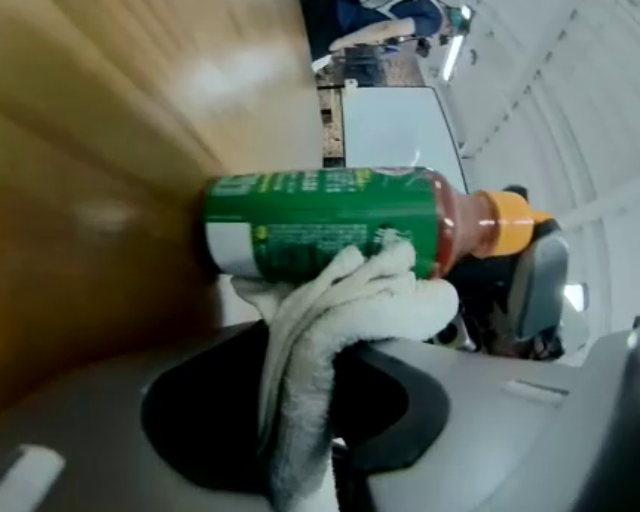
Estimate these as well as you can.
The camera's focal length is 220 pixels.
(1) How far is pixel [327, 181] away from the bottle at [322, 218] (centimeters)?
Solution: Approximately 1.7 cm.
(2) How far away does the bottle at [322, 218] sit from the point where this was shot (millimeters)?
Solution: It's 85 mm away.
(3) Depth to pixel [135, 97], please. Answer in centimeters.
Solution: 4.9 cm or so.
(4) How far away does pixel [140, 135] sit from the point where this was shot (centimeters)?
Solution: 5.6 cm or so.
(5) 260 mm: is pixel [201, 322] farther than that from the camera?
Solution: Nope
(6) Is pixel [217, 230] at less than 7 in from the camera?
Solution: Yep
